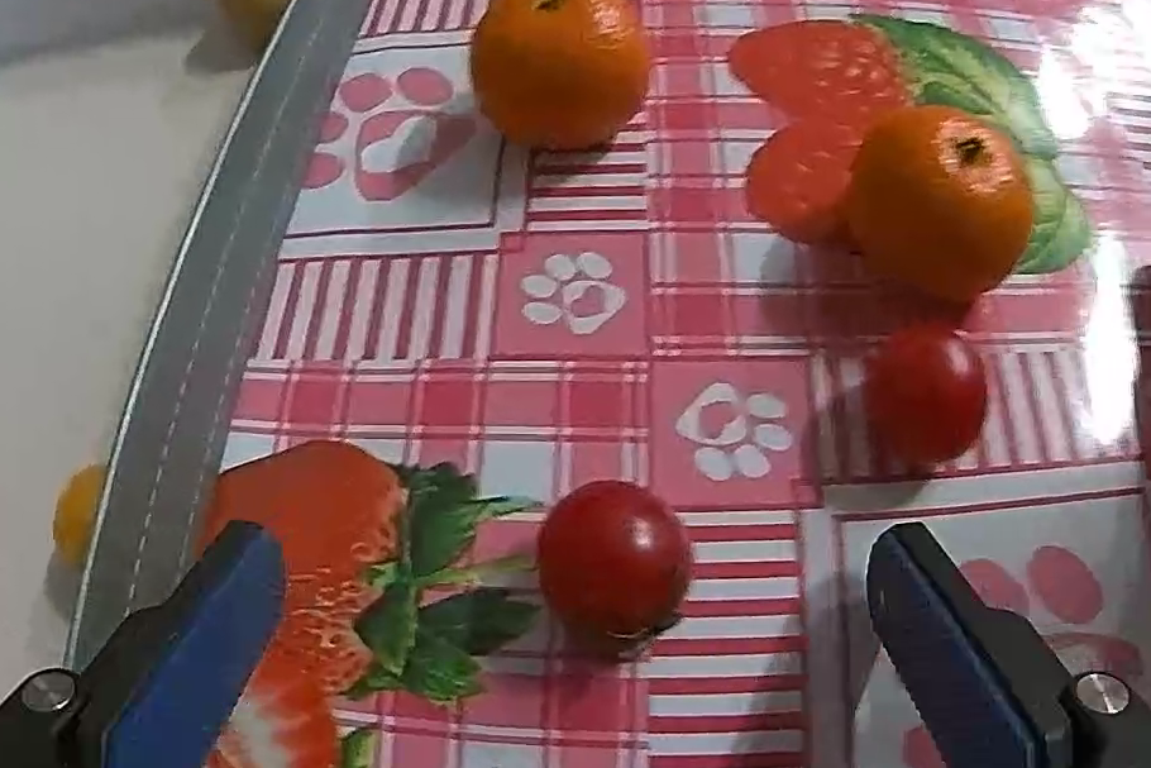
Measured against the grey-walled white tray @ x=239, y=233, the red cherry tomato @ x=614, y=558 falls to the right in the image.
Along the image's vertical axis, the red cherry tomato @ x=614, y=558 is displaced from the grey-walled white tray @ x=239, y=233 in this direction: down.
